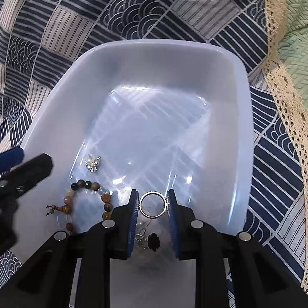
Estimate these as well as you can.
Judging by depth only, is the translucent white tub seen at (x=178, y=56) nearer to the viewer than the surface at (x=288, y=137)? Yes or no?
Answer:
No
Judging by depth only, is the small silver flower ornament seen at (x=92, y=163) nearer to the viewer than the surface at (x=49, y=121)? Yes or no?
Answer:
No
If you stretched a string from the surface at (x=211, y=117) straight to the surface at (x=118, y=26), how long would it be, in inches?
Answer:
6.9
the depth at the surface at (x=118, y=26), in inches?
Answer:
6.4
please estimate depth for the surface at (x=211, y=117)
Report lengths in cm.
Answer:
18.7
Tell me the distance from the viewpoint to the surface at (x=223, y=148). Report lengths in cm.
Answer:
13.4
